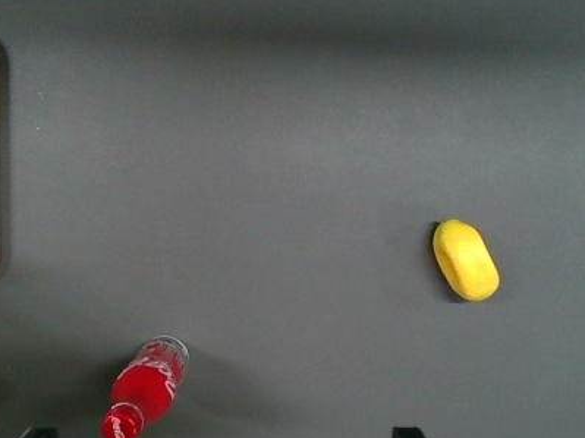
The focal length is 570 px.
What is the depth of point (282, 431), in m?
0.613
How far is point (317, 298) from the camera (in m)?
0.601
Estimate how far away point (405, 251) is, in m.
0.595
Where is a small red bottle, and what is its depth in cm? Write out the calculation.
Position in the image: (145, 387)
Opposite edges: (117, 378), (171, 405)
Span in pixels = √((171 − 117)² + (405 − 378)²) = 60 px
Real span ≈ 5.2 cm
Depth = focal length × real span / span in pixels = 570 × 5.2 / 60 = 49.4 cm
